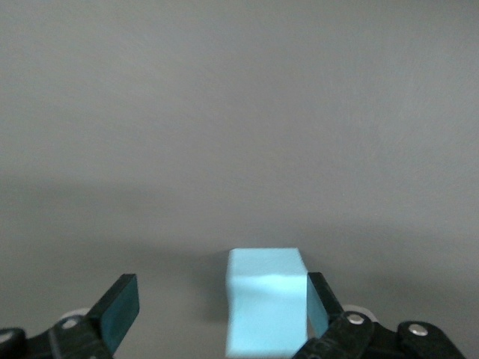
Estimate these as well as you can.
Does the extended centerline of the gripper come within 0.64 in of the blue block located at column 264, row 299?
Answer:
no
